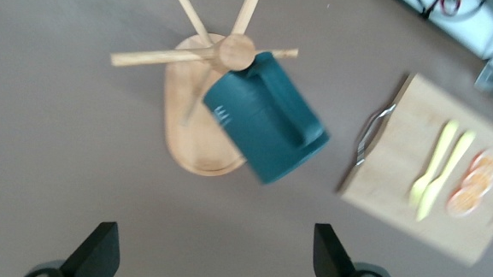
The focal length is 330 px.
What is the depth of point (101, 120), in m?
0.494
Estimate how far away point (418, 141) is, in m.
0.568
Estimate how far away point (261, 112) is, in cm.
26.5
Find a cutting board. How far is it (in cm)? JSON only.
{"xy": [377, 185], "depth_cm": 57.1}
